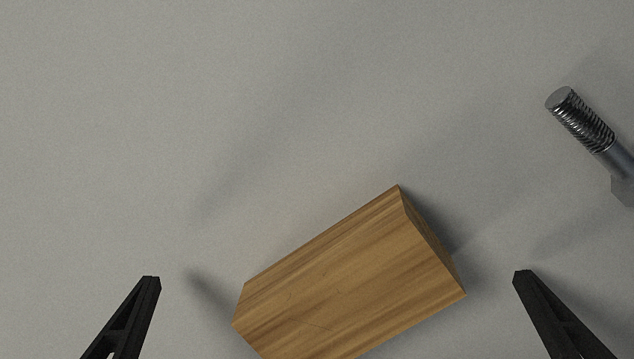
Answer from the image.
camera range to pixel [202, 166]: 0.150 m
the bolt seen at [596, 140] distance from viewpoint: 0.132 m
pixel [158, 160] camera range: 0.150 m
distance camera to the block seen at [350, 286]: 0.138 m
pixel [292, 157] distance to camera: 0.148 m
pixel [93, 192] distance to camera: 0.155 m
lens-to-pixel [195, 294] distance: 0.167 m
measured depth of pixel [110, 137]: 0.148 m
